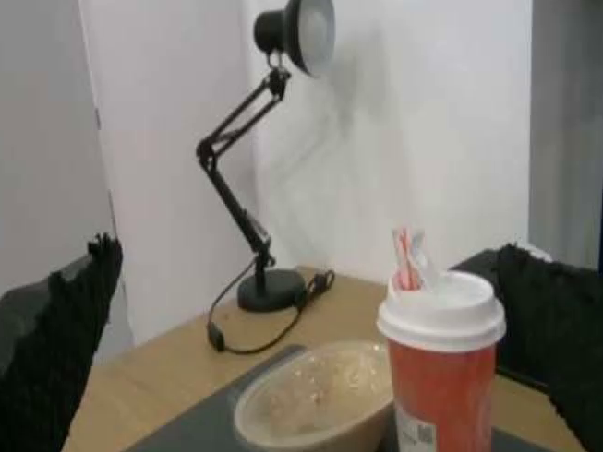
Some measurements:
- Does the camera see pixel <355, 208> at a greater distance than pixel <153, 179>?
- nope
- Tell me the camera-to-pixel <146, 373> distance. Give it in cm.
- approximately 70.6 cm
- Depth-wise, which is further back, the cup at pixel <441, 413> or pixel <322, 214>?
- pixel <322, 214>
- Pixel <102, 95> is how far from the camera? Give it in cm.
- approximately 112.2 cm
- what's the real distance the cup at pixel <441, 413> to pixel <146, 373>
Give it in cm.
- approximately 53.2 cm
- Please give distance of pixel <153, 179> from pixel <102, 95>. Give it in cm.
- approximately 20.2 cm
